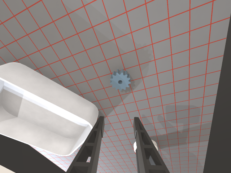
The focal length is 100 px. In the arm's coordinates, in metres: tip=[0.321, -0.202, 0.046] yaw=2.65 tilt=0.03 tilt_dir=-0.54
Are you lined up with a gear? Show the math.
Gear: at (120, 77)
Spot straight below the gripper: (121, 76)
Offset right in the image ≈ -0.001 m
Offset up in the image ≈ 0.006 m
Image right, in the arm's axes = (cos(yaw), sin(yaw)) = (cos(2.65), sin(2.65)) = (-0.882, 0.472)
Image up, in the arm's axes = (-sin(yaw), cos(yaw)) = (-0.472, -0.882)
Move = offset right × image right + offset up × image up = -0.001 × (-0.882, 0.472) + 0.006 × (-0.472, -0.882) = (-0.002, -0.006) m
Goal = tip + move = (0.321, -0.202) + (-0.002, -0.006) = (0.319, -0.208) m
Distance to move = √((-0.002)² + (-0.006)²) = 0.006 m
Lined up (within 0.02 m)? 0.006 < 0.02, so yes
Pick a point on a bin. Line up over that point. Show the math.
Bin: at (40, 115)
Spot straight below the gripper: (121, 76)
Offset right in the image ≈ -0.273 m
Offset up in the image ≈ -0.156 m
Image right, in the arm's axes = (cos(yaw), sin(yaw)) = (cos(2.65), sin(2.65)) = (-0.882, 0.472)
Image up, in the arm's axes = (-sin(yaw), cos(yaw)) = (-0.472, -0.882)
Move = offset right × image right + offset up × image up = -0.273 × (-0.882, 0.472) + (-0.156) × (-0.472, -0.882) = (0.314, 0.009) m
Goal = tip + move = (0.321, -0.202) + (0.314, 0.009) = (0.635, -0.193) m
Distance to move = √(0.314² + 0.009²) = 0.314 m
Lined up before moving (within 0.02 m)? 0.314 ≥ 0.02, so no
